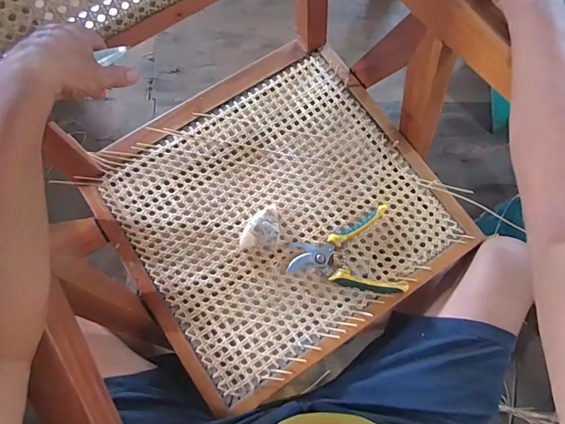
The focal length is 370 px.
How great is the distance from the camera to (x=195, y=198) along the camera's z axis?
609mm

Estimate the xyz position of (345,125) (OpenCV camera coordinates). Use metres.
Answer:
(0.110, -0.151, 0.645)

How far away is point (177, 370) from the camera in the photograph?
56.0cm

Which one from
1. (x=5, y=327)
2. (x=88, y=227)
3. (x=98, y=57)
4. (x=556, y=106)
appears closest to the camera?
(x=5, y=327)

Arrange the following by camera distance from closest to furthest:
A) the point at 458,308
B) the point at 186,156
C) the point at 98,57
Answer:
1. the point at 98,57
2. the point at 458,308
3. the point at 186,156

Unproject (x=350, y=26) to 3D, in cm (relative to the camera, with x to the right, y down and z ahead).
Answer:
(22.5, -60.9, 121.5)

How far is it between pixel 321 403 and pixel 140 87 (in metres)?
1.050

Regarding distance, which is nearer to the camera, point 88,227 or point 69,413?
point 69,413

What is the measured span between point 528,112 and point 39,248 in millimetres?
439

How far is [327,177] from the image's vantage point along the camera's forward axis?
0.622 metres

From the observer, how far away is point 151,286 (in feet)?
1.897

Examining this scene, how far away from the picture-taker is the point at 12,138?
295mm

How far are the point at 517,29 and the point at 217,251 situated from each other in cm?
47.0

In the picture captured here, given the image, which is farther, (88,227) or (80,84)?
(88,227)

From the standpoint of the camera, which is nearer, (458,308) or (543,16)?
(543,16)

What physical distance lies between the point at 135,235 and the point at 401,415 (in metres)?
0.480

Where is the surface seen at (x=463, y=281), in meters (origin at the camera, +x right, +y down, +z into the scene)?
(0.288, 0.110, 0.587)

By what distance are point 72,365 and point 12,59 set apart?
0.870ft

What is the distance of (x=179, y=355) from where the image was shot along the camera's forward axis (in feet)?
1.832

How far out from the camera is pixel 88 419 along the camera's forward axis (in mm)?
295

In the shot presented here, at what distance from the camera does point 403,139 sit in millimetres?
630

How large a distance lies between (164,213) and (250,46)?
825mm

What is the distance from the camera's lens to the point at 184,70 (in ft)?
3.893
